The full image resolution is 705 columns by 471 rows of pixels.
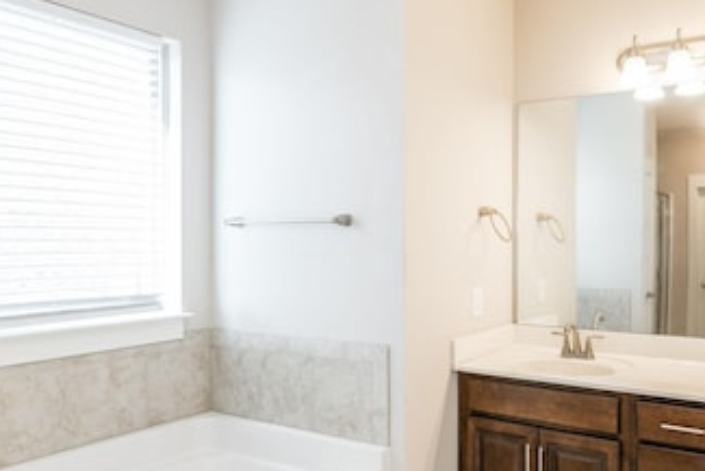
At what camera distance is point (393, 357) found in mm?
2217

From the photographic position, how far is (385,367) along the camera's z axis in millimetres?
2228

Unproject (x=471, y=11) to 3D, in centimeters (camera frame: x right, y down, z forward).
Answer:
(51, -92, 262)

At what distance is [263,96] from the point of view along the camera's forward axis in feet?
8.68

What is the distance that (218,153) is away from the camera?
284cm

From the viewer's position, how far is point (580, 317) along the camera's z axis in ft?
8.72

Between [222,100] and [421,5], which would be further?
[222,100]

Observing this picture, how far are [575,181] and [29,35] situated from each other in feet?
7.05

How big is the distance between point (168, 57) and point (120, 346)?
1.19 meters

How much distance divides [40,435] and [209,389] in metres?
0.67

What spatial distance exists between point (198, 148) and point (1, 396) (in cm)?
117

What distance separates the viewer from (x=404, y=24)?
2.23 m

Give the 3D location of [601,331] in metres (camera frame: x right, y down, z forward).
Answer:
(1.09, 0.42, 2.59)

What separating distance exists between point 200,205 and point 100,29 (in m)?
0.74

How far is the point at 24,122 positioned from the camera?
2.40 meters

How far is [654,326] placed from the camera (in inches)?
96.1

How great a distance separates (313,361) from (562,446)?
38.6 inches

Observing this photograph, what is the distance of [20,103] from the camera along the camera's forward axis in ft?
7.84

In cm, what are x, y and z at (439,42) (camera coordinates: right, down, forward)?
(34, -73, 240)

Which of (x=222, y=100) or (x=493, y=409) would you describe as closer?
(x=493, y=409)
